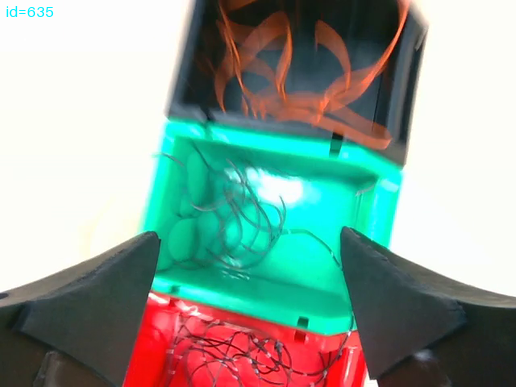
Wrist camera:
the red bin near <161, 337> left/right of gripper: Left.
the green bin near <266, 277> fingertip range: 14.4 centimetres.
